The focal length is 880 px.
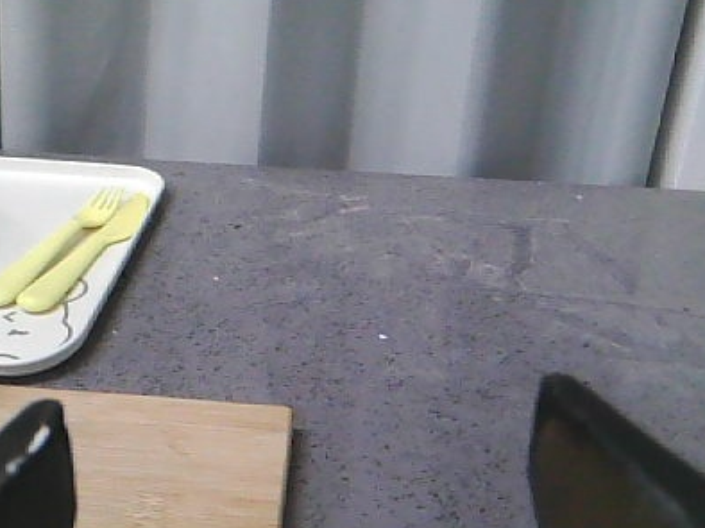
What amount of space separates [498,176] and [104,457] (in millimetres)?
473

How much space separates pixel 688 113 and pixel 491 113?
15.1cm

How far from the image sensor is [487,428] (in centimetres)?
45.1

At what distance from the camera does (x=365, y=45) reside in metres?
0.716

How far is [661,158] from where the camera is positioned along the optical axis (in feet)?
2.453

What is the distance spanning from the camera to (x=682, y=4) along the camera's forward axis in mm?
692

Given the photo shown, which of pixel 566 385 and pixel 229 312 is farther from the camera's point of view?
pixel 229 312

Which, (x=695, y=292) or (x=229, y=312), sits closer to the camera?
(x=229, y=312)

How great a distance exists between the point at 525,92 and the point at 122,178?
336mm

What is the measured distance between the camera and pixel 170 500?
1.199 feet

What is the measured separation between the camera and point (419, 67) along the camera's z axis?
0.721 meters

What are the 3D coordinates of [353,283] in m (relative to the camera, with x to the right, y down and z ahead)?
(0.000, 0.013, 0.569)

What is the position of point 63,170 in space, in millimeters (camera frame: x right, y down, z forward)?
(-226, -72, 673)

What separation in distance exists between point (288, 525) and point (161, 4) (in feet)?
1.605

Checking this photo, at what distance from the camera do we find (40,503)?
0.318ft

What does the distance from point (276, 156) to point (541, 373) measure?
345mm

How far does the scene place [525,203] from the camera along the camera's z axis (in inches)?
27.59

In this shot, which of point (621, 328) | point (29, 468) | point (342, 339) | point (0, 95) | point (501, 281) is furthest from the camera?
point (0, 95)

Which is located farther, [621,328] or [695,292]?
[695,292]

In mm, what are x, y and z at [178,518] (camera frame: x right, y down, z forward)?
(-70, 102, 357)

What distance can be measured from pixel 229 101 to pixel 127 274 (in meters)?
0.234

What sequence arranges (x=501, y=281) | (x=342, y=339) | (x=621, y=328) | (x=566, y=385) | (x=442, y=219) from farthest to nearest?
(x=442, y=219), (x=501, y=281), (x=621, y=328), (x=342, y=339), (x=566, y=385)

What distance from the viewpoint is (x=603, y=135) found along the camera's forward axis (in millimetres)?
741
